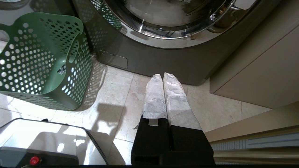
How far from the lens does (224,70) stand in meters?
0.738

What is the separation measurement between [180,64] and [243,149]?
0.436m

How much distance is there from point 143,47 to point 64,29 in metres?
0.387

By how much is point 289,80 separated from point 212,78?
33.2cm

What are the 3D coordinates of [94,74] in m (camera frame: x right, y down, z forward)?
(-0.315, -0.056, 0.863)

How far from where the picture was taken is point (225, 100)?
0.859m

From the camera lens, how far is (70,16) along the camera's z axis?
63.6 centimetres

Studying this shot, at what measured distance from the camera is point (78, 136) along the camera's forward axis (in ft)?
1.791

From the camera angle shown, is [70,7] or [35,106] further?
[35,106]

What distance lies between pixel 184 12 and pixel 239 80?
428 mm

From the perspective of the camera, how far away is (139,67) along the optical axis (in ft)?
2.634

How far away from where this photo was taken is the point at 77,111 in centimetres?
76.4

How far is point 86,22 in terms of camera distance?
62.2cm

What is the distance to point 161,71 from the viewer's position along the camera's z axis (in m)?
0.796

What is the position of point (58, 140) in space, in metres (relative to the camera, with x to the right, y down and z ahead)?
(-0.325, 0.201, 0.534)

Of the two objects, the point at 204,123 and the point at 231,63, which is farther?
the point at 204,123
